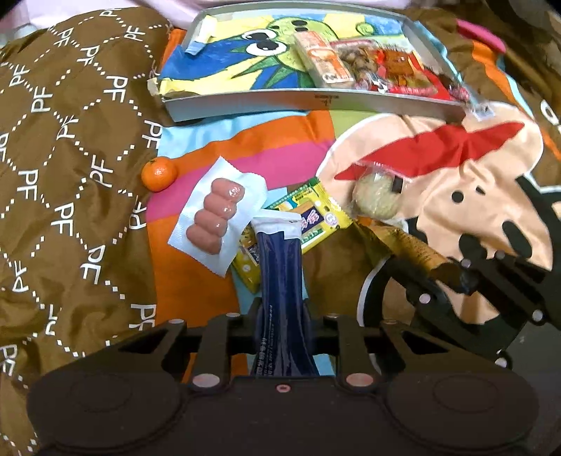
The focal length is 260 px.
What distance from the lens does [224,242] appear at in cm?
21.3

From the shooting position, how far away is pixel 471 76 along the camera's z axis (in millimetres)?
245

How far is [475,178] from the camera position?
0.227m

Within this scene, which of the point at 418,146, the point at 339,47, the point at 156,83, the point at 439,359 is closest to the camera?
the point at 439,359

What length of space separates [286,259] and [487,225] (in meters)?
0.211

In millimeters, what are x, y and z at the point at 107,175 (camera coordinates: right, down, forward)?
(-174, -65, 211)

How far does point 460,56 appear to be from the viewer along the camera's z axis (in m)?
0.251

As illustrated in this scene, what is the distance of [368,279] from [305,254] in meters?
0.060

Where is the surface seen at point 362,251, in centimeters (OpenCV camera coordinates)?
(7.1, 0.8, 22.9)

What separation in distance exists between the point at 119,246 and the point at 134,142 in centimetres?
11.5

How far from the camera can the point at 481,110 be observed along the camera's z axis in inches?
7.91

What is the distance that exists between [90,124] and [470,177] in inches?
16.07

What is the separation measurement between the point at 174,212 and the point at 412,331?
0.688ft

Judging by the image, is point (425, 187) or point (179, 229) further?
point (425, 187)

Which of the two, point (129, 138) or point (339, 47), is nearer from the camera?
point (129, 138)

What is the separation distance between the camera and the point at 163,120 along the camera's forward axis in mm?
255

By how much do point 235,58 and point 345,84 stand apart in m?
0.160

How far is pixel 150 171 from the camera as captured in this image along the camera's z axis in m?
0.216

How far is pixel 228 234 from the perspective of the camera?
213 mm

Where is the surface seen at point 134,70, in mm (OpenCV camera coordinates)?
(-170, -195, 214)

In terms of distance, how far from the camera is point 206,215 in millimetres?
211

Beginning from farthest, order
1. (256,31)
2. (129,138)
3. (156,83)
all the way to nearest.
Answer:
(256,31), (129,138), (156,83)

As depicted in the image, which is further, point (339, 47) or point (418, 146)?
point (339, 47)
